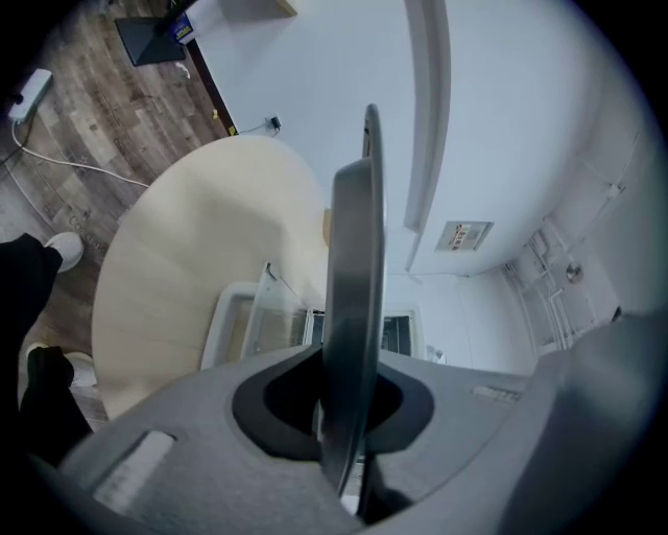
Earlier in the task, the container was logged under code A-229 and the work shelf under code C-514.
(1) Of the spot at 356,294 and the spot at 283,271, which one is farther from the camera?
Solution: spot at 283,271
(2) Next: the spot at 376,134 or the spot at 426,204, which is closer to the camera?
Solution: spot at 376,134
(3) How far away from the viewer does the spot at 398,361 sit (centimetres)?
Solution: 7.3
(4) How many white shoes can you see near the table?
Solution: Two white shoes
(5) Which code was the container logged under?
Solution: The container was logged under code A-229.
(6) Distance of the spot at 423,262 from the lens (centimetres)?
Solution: 169.6
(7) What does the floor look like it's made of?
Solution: The floor looks like it is made of wood planks.
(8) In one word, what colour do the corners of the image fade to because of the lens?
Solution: Black
